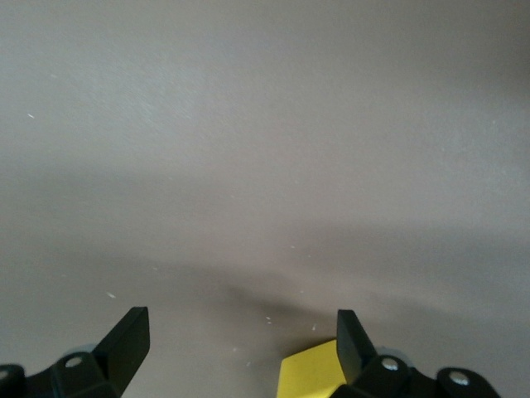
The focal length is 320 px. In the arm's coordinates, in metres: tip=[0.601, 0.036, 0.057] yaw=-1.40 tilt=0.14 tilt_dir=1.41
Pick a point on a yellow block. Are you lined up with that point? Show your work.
Yellow block: pixel (311, 372)
Going straight down, the gripper lands at: (262, 279)
Gap right in the picture: about 0.033 m
Gap up in the picture: about -0.049 m
Picture right, in the arm's axes = (cos(yaw), sin(yaw)) = (cos(-1.40), sin(-1.40)) = (0.170, -0.985)
Picture up, in the arm's axes = (-sin(yaw), cos(yaw)) = (0.985, 0.170)
Move = gap right * picture right + gap up * picture up = 0.033 * (0.170, -0.985) + (-0.049) * (0.985, 0.170) = (-0.043, -0.041) m
Goal = tip + move = (0.601, 0.036) + (-0.043, -0.041) = (0.558, -0.005) m
Distance to move = sqrt((-0.043)^2 + (-0.041)^2) = 0.059 m
Lined up (within 0.02 m)? 0.059 >= 0.02, so no
